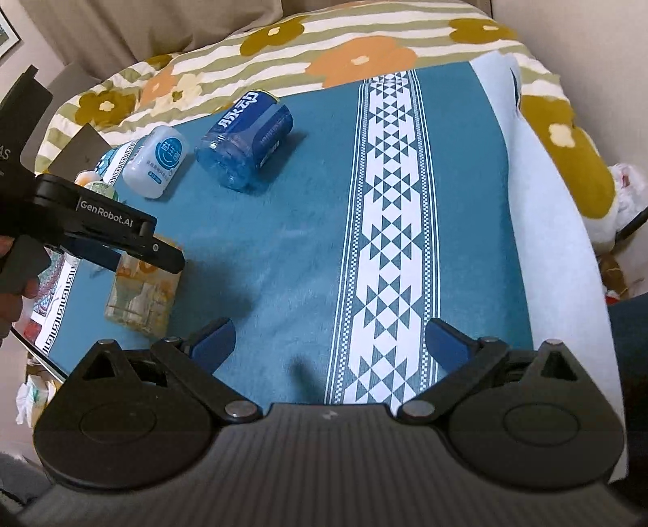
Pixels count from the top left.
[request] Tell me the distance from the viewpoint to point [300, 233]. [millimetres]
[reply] 241
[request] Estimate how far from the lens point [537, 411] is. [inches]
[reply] 1.8
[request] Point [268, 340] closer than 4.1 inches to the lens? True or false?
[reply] False.
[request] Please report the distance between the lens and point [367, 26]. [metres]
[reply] 0.747
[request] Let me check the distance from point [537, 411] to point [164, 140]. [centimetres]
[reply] 37.7
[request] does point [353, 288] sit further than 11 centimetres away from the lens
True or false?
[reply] True.
